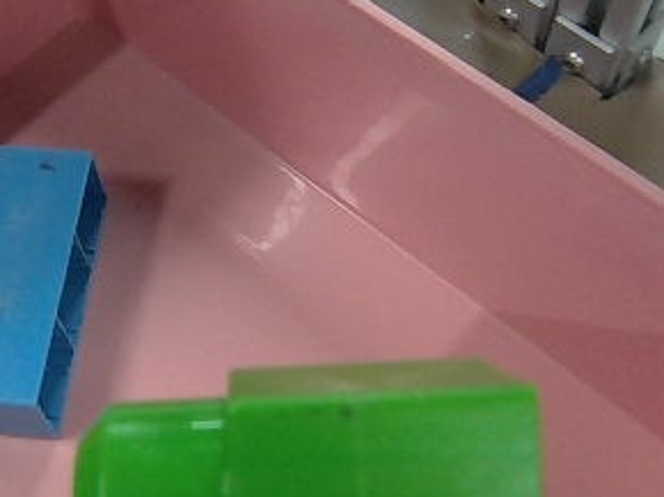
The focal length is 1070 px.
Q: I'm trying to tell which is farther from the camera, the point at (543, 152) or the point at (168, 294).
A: the point at (168, 294)
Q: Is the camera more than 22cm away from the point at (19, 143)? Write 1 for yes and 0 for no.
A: 1
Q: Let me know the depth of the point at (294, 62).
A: 35.7cm
